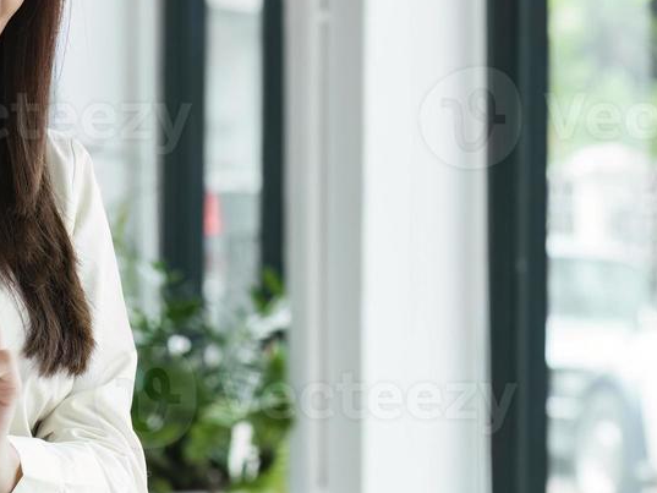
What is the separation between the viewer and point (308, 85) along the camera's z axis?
3472mm

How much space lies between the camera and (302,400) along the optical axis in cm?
351

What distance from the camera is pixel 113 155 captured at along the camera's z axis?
4487mm

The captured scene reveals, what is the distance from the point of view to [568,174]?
365cm

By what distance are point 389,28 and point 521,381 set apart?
68cm

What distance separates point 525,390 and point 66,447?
1.74 meters

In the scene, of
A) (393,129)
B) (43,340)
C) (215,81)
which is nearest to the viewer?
(43,340)

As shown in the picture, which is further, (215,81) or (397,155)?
(215,81)

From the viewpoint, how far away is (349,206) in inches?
134

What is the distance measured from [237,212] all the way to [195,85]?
35 cm

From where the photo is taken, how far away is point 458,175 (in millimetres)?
3461

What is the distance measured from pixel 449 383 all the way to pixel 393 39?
63cm

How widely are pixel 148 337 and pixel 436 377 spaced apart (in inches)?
25.2

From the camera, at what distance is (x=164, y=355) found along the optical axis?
3.77 metres

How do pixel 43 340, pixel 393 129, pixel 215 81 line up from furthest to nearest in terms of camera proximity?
pixel 215 81 → pixel 393 129 → pixel 43 340

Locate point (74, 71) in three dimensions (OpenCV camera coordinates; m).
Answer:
(-0.59, -0.41, 4.45)

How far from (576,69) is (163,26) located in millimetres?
1158

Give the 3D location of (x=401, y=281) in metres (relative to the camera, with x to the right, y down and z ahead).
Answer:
(0.13, 0.06, 3.40)

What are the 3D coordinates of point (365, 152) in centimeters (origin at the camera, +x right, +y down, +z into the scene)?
(6, -16, 334)

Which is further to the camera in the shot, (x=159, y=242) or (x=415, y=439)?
(x=159, y=242)

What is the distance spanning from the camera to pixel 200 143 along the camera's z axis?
14.8 feet

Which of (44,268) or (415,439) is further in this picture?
(415,439)

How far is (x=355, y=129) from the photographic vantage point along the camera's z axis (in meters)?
3.36
